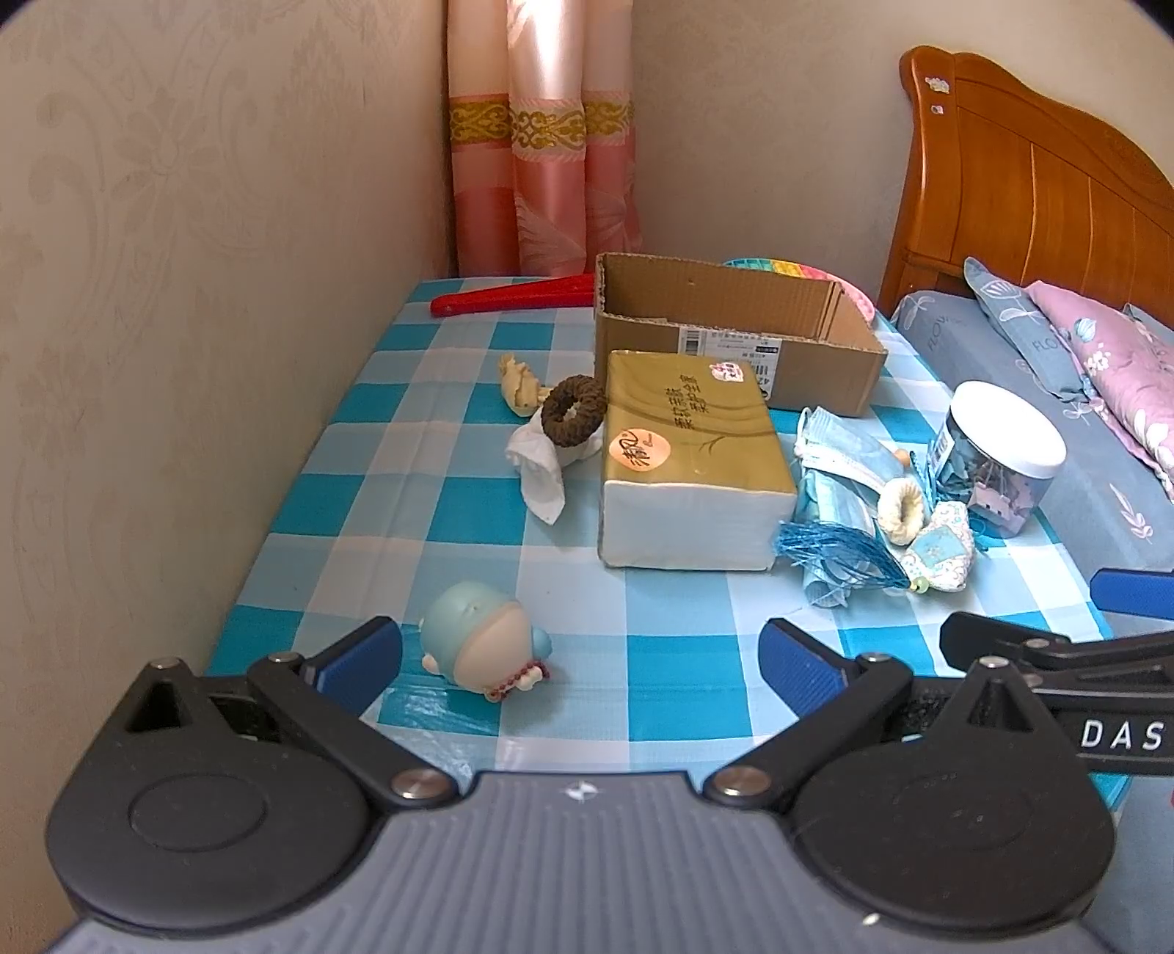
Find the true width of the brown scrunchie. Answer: roughly 43 mm
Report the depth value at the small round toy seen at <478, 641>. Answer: roughly 210 mm
